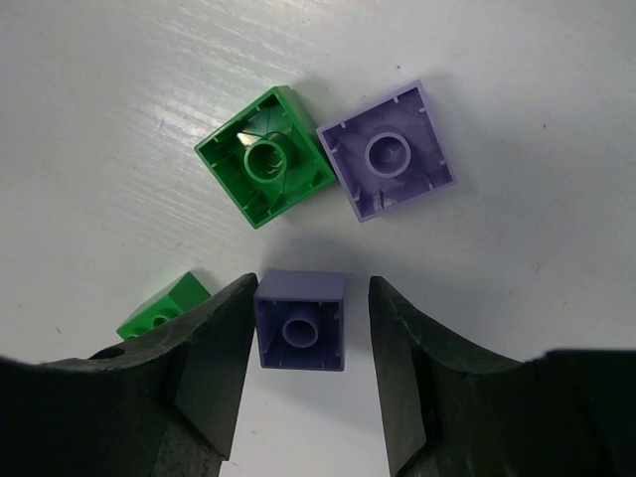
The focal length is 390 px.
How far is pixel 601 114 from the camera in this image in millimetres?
123

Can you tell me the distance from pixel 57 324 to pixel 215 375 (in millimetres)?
131

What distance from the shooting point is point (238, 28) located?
0.407ft

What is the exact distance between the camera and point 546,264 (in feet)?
0.474

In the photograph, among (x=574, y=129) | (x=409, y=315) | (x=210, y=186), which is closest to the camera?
(x=409, y=315)

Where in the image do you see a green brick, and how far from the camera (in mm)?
[266, 156], 129 mm

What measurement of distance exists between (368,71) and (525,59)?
4.8 centimetres

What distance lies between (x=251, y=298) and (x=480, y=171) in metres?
0.090

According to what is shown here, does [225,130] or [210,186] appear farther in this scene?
[210,186]

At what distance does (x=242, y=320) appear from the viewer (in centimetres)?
12.5

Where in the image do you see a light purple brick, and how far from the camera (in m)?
(301, 320), 0.147 m

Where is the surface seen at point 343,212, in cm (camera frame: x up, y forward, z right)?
(0.9, 14.5, 0.6)

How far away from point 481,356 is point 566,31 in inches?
4.03

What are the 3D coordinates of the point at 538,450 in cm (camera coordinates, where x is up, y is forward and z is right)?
(-2.0, 3.6, 1.9)

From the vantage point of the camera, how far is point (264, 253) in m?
0.155

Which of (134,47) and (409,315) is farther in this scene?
(134,47)

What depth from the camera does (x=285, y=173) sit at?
0.130 meters

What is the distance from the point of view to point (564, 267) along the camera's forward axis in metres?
0.144

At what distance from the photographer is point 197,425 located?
0.272 feet
